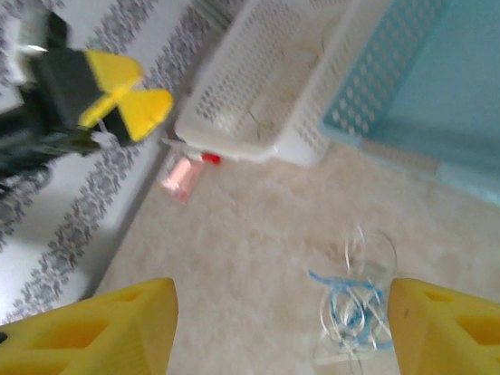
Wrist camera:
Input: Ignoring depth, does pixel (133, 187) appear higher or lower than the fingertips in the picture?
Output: higher
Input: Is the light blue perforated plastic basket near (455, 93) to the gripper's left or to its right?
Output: right
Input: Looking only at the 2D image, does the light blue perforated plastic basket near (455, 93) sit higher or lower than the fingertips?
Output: higher
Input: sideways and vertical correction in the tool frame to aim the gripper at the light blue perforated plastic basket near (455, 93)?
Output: right: 18.6 cm and down: 2.7 cm
